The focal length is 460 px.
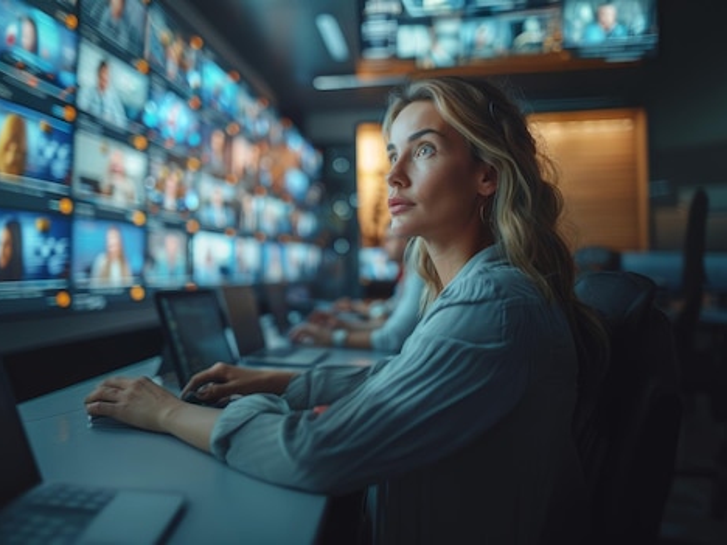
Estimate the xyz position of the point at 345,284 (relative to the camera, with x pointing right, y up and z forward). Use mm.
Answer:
(-159, -120, 4480)

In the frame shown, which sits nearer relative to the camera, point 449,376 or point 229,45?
point 449,376

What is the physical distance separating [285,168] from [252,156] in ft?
2.08

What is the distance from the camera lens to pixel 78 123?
1587mm

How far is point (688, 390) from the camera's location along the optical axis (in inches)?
82.7

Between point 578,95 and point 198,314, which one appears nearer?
point 198,314

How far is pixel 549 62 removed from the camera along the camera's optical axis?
10.0ft

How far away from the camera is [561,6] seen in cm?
229

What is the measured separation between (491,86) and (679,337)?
5.78ft

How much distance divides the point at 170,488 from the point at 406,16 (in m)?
2.49

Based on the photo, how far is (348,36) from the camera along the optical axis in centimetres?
306

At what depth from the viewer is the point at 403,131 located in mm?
996

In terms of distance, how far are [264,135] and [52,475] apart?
2.84 metres

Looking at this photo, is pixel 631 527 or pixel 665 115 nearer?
pixel 631 527

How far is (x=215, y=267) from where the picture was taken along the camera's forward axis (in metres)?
2.53

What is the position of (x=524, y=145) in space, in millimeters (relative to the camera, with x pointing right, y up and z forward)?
(333, 263, 926)

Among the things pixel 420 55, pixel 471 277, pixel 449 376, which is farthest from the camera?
pixel 420 55

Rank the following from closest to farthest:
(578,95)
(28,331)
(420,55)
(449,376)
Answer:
(449,376) → (28,331) → (420,55) → (578,95)

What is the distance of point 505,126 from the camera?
91 centimetres

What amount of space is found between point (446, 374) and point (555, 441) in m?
0.23

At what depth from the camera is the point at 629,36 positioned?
7.63ft

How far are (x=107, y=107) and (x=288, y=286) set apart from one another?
200cm

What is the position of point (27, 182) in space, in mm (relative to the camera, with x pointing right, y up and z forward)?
(-960, 259, 1415)
